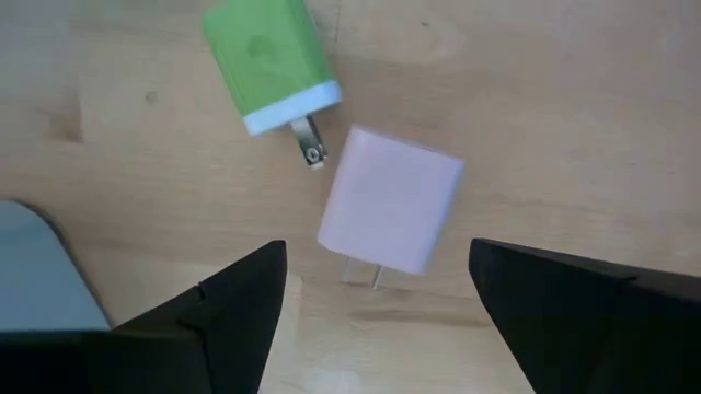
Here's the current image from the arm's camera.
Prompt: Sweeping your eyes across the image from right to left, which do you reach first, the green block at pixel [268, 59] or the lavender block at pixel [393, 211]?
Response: the lavender block

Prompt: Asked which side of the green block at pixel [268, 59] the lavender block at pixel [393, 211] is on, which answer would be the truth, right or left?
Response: right

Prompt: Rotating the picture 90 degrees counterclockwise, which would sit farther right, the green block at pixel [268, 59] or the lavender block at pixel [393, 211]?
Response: the lavender block

